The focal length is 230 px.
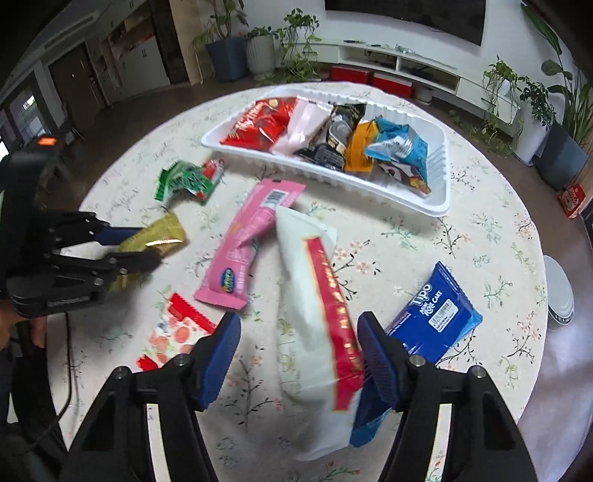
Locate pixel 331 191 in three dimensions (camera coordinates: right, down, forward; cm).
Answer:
(3.2, -6.2, 20.4)

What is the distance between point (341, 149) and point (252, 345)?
183 millimetres

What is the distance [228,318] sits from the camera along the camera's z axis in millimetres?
105

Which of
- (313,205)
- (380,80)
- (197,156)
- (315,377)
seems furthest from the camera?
(380,80)

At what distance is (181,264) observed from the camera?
0.173 metres

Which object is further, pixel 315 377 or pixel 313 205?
pixel 313 205

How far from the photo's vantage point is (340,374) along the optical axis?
0.328 ft

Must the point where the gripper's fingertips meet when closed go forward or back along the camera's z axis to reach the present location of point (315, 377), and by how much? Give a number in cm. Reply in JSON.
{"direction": "back", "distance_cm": 2.7}

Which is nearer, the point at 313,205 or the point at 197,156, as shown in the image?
the point at 313,205

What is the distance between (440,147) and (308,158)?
0.549ft

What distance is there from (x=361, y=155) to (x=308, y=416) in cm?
20.9

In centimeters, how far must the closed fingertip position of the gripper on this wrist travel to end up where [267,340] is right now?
3.0

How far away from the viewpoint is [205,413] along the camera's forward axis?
115mm

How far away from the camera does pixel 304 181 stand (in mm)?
211

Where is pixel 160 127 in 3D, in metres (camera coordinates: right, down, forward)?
(-0.267, -0.254, 0.329)

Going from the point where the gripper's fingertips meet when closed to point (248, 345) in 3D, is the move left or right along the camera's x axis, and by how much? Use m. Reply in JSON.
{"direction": "left", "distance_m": 0.034}

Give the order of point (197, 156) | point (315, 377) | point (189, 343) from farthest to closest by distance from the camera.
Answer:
point (197, 156), point (189, 343), point (315, 377)

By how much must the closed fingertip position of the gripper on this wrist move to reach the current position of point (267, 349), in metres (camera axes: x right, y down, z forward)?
(-0.021, 0.023, 0.009)

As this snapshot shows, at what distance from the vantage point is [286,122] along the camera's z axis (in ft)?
0.742

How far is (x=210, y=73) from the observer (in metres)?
1.999

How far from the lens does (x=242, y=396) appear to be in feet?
0.401

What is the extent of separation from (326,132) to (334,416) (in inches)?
9.09

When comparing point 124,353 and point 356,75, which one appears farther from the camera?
point 356,75

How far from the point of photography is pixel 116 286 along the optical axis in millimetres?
152

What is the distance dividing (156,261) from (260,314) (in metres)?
0.105

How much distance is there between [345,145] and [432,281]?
0.480ft

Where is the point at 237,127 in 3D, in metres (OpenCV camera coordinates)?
(-0.069, -0.150, 0.224)
